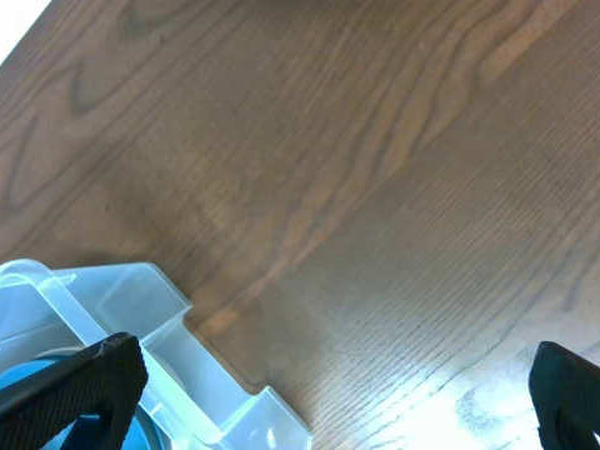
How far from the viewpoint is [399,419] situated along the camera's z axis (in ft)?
1.164

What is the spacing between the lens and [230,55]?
0.372 m

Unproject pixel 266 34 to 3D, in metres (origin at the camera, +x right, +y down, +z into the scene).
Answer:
(-0.029, -0.170, 0.362)

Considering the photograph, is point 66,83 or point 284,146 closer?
point 284,146

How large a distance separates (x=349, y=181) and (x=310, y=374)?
0.179m

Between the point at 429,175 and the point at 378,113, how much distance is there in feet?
0.226

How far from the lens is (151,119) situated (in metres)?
0.396

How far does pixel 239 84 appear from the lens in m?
0.372

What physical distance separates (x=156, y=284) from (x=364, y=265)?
0.646ft

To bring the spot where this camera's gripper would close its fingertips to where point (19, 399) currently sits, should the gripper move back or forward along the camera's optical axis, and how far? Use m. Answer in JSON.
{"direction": "back", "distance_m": 0.022}

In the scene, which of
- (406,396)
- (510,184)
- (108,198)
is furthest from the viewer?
(108,198)

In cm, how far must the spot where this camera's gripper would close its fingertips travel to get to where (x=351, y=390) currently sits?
29.6

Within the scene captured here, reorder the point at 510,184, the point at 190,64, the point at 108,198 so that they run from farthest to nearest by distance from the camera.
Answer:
the point at 108,198
the point at 190,64
the point at 510,184

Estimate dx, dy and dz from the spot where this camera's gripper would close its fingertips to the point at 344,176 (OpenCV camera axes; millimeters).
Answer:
(32, -77, 258)

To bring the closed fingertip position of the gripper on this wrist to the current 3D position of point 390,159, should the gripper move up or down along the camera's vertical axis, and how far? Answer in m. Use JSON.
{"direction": "up", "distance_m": 0.091}

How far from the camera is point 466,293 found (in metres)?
0.333

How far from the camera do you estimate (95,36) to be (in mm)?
405

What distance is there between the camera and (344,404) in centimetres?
36.7

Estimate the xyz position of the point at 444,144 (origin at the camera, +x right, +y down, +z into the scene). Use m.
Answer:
(0.121, -0.067, 0.330)

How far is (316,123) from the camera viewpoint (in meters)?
0.356

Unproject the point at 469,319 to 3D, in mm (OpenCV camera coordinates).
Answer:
(144, 80, 334)

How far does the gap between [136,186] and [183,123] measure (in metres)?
0.078

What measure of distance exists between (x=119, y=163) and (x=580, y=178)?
1.354 feet

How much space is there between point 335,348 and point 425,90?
0.238 metres

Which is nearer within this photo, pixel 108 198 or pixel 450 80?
pixel 450 80

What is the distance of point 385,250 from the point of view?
34.8cm

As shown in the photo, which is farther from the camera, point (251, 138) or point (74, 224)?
point (74, 224)
